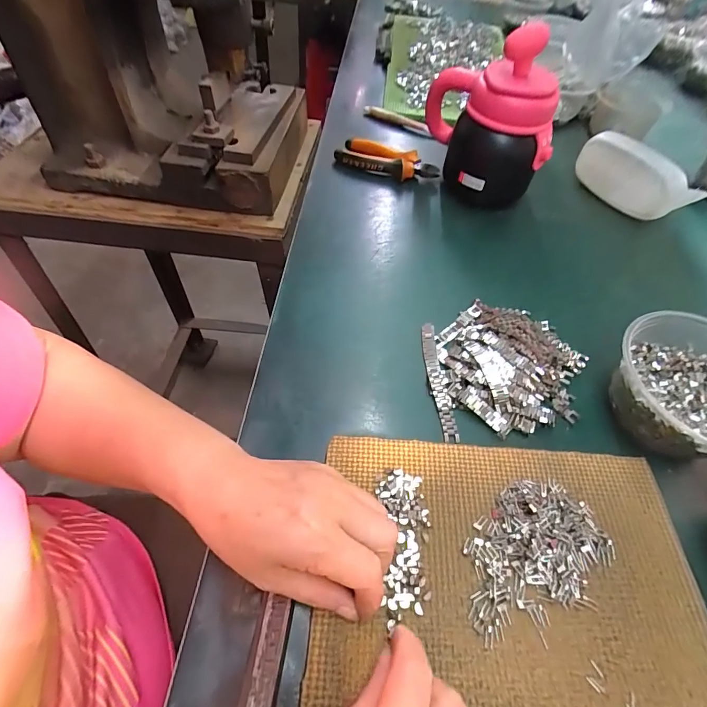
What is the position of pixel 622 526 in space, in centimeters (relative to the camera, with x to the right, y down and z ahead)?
(20.3, 13.1, 29.0)

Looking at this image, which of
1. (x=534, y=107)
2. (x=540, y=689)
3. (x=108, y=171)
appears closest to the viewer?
(x=540, y=689)

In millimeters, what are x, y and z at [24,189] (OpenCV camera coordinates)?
(-415, -207, 503)

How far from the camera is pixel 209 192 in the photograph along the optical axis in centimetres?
48.2

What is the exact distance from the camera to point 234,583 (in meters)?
0.258

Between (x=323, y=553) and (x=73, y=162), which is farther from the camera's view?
(x=73, y=162)

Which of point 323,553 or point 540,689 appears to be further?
point 540,689

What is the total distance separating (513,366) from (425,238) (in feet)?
0.726

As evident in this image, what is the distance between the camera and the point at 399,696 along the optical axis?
0.558 feet

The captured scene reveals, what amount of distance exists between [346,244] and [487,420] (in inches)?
10.36

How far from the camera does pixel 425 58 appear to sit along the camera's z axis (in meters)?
0.777

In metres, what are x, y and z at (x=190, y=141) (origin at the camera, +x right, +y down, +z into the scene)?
(-0.189, -0.245, 0.458)

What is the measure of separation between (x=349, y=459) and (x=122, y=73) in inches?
19.39

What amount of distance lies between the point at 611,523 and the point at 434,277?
28.7 cm

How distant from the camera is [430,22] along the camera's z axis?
94.4 cm

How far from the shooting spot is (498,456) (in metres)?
0.317

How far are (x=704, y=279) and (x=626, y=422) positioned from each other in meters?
0.313

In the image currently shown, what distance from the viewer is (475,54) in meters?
0.817

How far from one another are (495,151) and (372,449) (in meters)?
0.398

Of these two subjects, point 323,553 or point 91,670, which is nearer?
point 323,553

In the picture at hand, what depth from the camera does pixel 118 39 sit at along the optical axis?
41.7 centimetres

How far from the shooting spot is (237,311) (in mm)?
1400

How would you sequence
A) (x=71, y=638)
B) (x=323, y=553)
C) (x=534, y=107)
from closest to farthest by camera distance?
(x=323, y=553)
(x=71, y=638)
(x=534, y=107)
